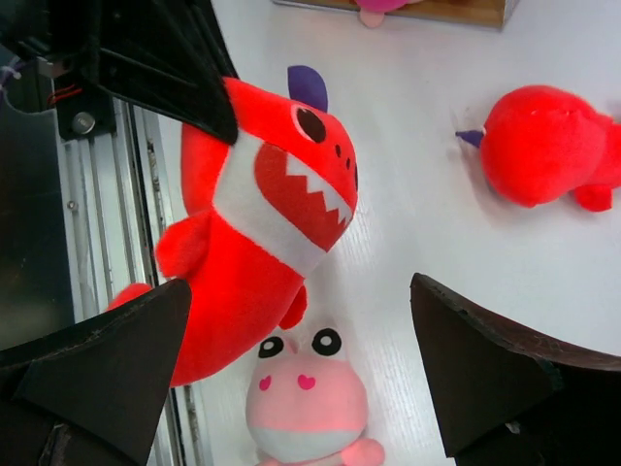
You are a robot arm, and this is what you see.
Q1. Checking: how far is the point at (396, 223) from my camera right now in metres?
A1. 0.436

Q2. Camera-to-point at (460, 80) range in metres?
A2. 0.466

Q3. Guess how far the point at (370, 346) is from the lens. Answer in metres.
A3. 0.412

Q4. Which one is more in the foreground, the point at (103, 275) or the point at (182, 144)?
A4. point at (182, 144)

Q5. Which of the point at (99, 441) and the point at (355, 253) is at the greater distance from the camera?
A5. point at (355, 253)

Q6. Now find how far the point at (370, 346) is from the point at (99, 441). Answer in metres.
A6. 0.352

